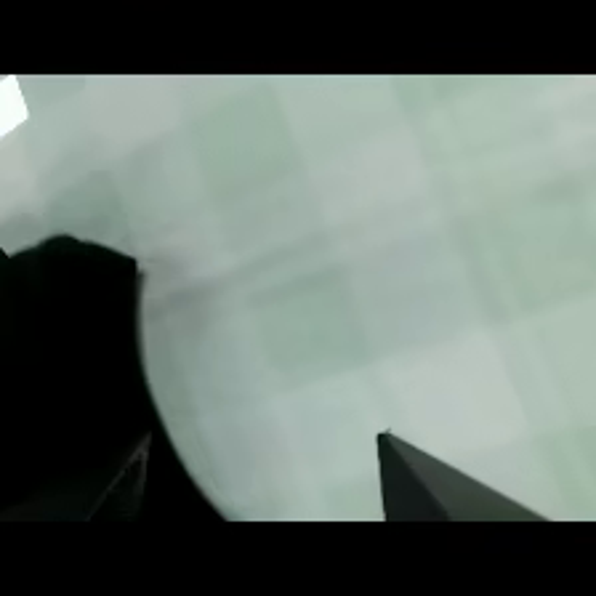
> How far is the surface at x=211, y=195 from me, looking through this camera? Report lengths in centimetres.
24.5 cm.
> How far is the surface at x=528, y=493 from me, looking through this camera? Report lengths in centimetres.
20.2 cm.
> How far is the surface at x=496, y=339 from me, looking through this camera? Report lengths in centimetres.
20.4 cm.
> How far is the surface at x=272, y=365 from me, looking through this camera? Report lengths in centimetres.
23.9 cm.
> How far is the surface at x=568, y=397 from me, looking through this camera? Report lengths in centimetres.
19.6 cm.
